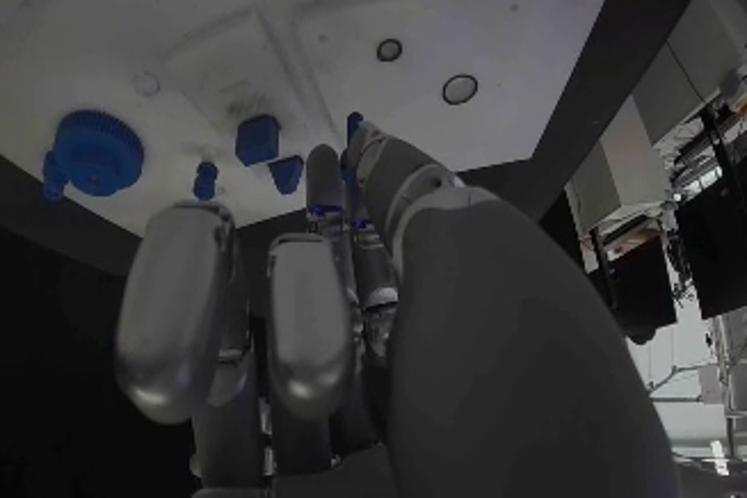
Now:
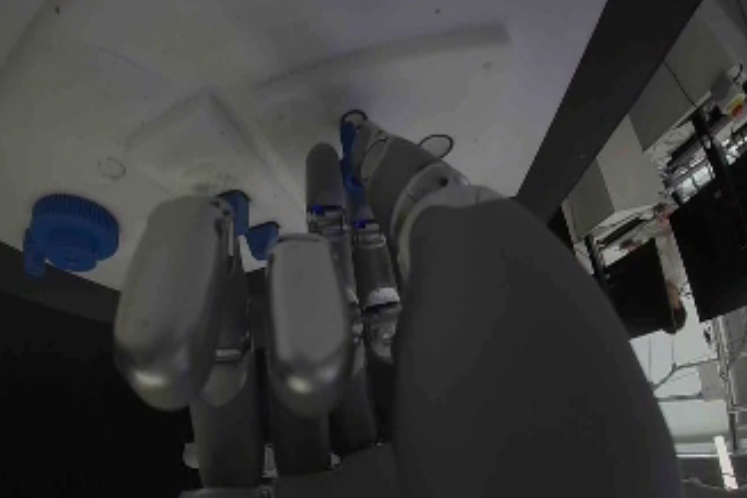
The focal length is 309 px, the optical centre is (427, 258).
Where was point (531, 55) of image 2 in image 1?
[552, 6]
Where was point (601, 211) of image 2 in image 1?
[608, 204]
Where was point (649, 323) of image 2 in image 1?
[651, 321]
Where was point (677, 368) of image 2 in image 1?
[677, 371]
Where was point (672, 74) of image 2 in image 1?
[681, 67]
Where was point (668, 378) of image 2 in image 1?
[667, 380]
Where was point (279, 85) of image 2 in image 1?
[325, 6]
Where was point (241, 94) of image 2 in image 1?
[287, 12]
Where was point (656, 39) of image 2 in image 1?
[666, 7]
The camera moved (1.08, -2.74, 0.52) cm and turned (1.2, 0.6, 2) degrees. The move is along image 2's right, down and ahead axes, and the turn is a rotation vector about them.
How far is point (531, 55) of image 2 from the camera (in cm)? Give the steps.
Same point in image 1: (552, 6)
Lens distortion: too large to triangulate
Depth ≈ 13.3 cm
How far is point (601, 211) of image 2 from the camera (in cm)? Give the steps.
Same point in image 1: (608, 204)
Lens distortion: too large to triangulate
Depth ≈ 134.7 cm
